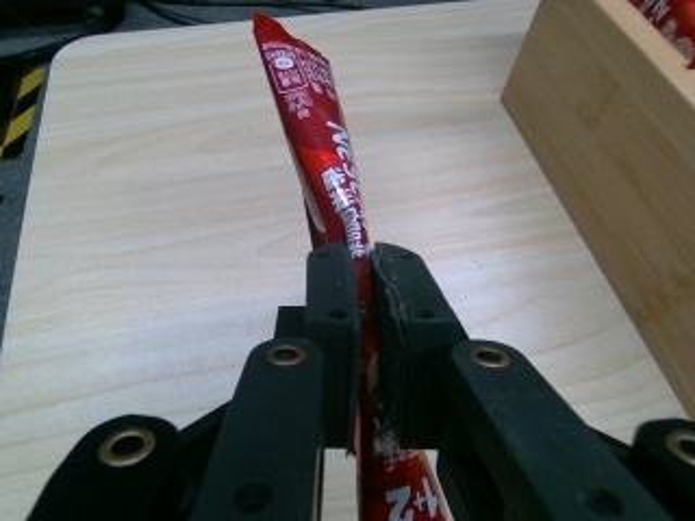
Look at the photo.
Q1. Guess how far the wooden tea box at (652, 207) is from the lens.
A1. Around 178 mm

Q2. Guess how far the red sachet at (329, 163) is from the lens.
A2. Around 101 mm

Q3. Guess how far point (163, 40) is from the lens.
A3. Around 282 mm

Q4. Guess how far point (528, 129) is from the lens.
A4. Around 247 mm

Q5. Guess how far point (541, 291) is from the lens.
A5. Around 202 mm

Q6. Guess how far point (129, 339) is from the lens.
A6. Around 176 mm

